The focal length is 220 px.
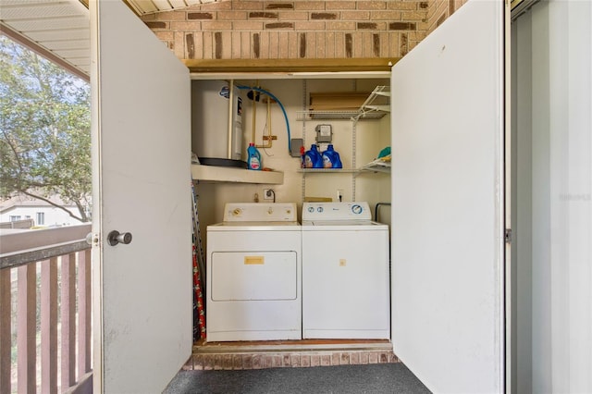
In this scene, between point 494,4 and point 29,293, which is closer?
point 494,4

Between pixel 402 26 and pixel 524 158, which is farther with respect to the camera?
pixel 402 26

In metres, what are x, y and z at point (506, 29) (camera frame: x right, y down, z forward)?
(0.79, -0.63, 0.83)

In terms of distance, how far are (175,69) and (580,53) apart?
74.0 inches

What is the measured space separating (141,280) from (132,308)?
12 cm

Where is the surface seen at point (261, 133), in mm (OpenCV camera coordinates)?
(-367, -671, 2336)

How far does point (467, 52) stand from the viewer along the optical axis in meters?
0.94

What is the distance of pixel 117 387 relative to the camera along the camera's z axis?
919mm

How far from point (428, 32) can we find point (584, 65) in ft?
3.39

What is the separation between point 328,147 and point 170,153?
4.64 ft

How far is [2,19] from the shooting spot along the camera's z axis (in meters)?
1.14

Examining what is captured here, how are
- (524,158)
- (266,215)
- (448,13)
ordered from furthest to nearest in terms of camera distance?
(266,215) → (448,13) → (524,158)

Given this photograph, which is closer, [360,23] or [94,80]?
[94,80]

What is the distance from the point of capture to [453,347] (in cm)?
103

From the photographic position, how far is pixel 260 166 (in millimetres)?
2145

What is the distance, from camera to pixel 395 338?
1487 millimetres

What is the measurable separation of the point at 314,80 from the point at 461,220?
1.97 metres

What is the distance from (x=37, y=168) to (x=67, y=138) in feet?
0.76

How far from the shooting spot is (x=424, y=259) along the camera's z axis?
1.21 metres

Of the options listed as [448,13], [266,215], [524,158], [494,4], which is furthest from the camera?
[266,215]

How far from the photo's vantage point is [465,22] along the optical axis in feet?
3.09

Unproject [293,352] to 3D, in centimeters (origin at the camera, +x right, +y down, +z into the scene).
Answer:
(-2, 111, 157)

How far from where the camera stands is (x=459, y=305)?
1.00 metres
